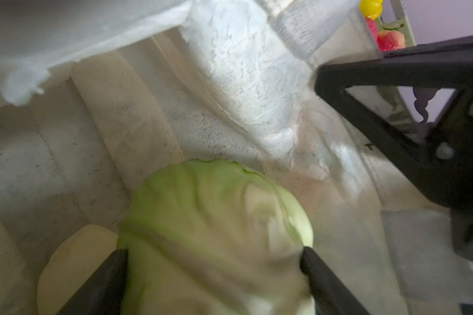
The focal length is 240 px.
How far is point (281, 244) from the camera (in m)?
0.08
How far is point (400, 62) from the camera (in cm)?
10.6
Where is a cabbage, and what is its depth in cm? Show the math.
Location: (215, 213)
Edge pixels: (128, 255), (301, 255)
Apparent size = 301 - 128 = 173 px
True size ≈ 5.9 cm
Distance = focal length × true size / apparent size = 240 × 5.9 / 173 = 8.2 cm
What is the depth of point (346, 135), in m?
0.14
